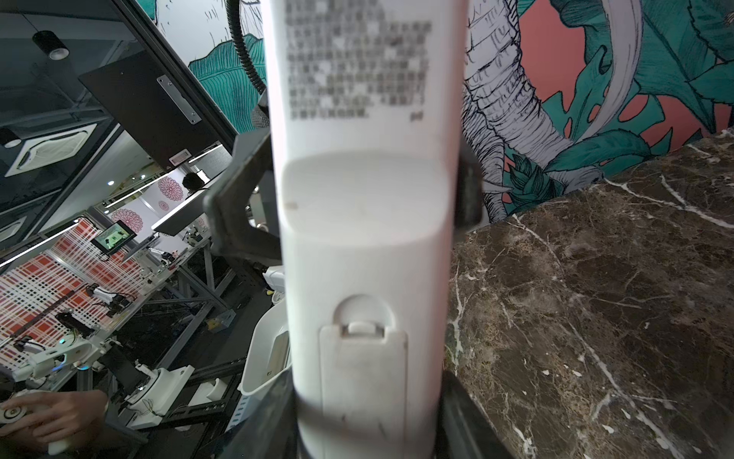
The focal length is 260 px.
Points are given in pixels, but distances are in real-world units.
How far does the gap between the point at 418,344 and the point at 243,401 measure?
2.220ft

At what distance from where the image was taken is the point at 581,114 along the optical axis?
492 mm

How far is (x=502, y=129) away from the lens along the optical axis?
0.524 m

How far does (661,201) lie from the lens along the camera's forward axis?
1.316 feet

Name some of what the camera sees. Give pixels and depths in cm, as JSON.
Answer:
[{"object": "battery cover", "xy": [363, 378], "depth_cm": 7.1}]

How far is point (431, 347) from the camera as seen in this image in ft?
0.231

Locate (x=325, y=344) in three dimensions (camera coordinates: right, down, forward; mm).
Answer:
(-10, 27, 70)

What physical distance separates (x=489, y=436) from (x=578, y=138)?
64.9cm

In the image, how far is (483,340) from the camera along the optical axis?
399mm

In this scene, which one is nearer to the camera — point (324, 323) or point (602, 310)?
point (324, 323)

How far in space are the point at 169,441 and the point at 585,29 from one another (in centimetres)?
120.5

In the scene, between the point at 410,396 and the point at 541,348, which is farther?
the point at 541,348

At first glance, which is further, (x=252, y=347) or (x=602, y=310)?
(x=252, y=347)

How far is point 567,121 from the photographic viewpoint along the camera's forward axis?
1.645 feet

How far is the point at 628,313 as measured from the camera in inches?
12.71

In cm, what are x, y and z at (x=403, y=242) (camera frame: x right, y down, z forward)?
(0.9, 0.1, 6.2)

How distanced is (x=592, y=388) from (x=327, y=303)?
37.9 centimetres

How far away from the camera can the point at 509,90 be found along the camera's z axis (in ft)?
1.594
